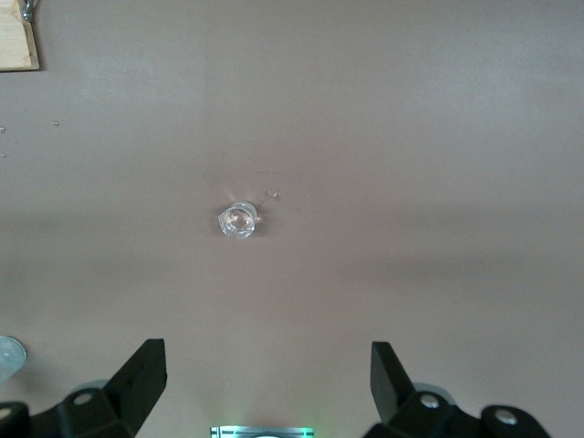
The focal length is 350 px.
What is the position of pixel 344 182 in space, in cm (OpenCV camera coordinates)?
(7.8, -5.9, 55.1)

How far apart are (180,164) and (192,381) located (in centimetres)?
39.5

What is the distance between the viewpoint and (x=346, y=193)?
0.555 meters

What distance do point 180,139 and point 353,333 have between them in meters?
0.432

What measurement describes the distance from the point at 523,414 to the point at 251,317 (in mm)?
544

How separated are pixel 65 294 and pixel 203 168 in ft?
1.083

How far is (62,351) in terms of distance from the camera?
62.7 centimetres

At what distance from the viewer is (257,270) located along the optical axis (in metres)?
0.588

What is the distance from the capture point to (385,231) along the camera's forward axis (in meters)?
0.570

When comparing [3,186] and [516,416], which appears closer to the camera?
[516,416]

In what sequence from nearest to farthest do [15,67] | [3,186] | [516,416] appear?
[516,416] < [15,67] < [3,186]

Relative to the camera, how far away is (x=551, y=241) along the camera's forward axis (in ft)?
1.884

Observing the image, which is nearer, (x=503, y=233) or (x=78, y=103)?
(x=78, y=103)

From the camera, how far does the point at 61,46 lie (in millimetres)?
502

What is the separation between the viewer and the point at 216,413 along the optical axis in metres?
0.661

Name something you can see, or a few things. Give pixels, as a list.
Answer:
- small clear glass (238, 219)

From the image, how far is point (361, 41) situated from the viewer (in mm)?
500

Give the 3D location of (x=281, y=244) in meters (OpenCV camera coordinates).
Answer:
(-0.021, 0.038, 0.576)
